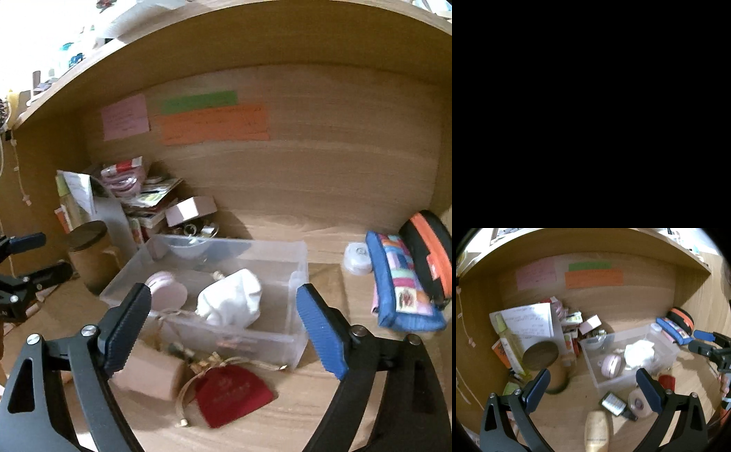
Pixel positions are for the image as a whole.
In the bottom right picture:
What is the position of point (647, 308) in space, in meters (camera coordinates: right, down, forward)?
(0.244, -0.140, 0.419)

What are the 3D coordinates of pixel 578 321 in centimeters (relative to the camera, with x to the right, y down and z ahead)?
(-4.1, -5.0, 28.2)

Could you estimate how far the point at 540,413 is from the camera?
0.618 ft

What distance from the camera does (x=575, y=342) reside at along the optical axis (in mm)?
327

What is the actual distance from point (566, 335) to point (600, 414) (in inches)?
8.36

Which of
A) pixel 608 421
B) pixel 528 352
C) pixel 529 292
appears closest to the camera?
pixel 608 421

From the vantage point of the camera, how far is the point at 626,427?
0.159 metres

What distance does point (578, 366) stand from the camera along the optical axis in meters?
0.322

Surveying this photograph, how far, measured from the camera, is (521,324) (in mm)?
197

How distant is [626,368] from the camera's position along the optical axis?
0.293m

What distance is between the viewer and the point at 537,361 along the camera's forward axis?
18.7cm

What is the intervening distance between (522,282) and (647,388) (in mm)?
419

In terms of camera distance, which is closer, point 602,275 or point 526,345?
point 526,345

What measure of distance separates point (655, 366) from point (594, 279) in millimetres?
325

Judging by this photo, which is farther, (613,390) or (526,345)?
(526,345)

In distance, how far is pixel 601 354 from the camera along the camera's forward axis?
14.13 inches

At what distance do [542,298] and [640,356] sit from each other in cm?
36.4
